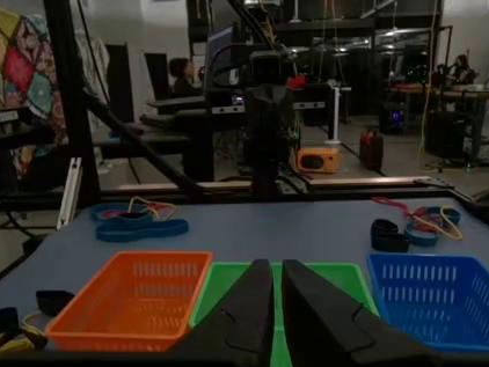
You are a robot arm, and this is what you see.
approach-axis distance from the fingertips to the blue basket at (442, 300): 24.6 centimetres
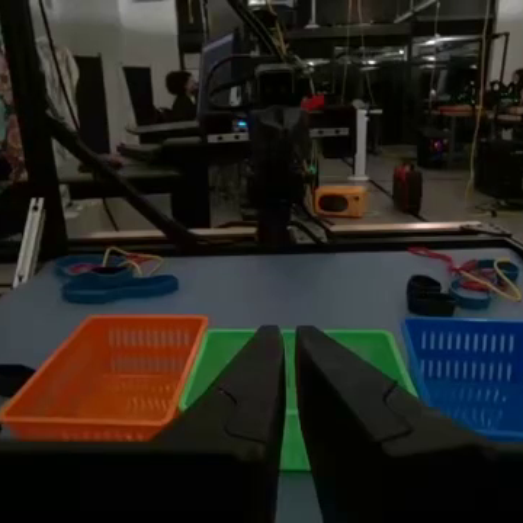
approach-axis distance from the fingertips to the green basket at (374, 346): 24.3 centimetres
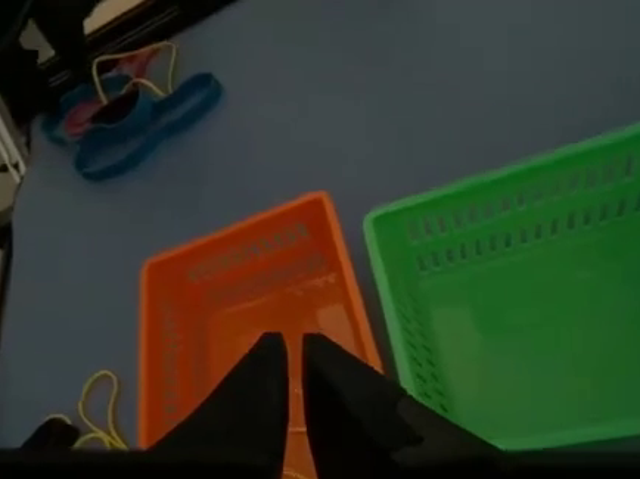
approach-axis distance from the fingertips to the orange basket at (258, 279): 16.8 centimetres
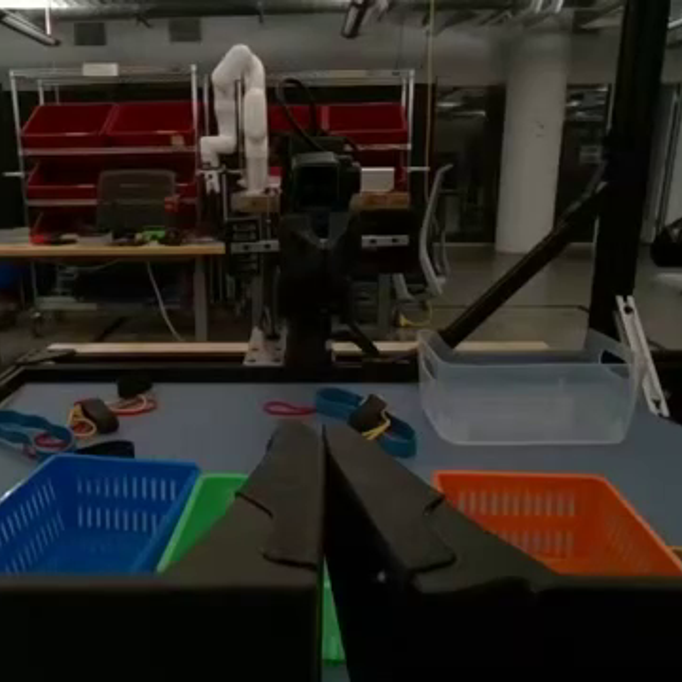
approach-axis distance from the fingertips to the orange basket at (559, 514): 23.6 centimetres
